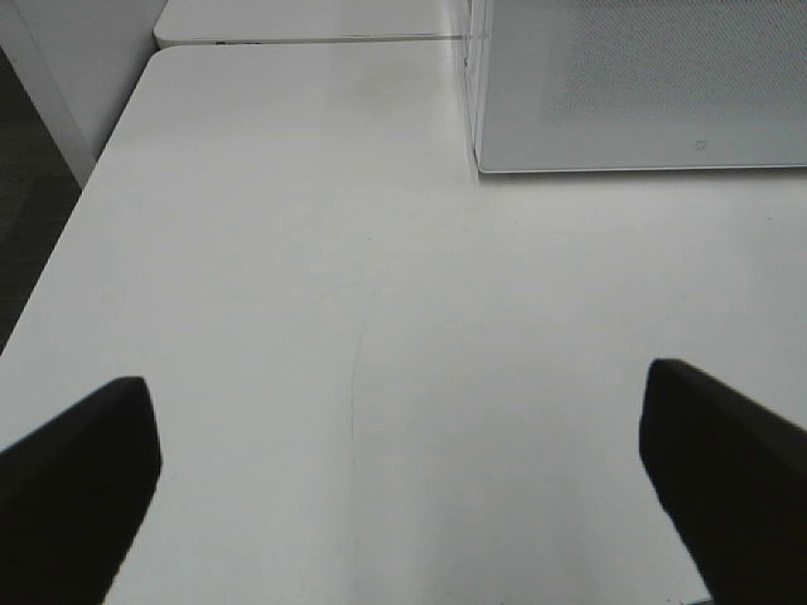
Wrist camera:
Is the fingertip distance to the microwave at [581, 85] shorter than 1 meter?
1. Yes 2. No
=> 1.
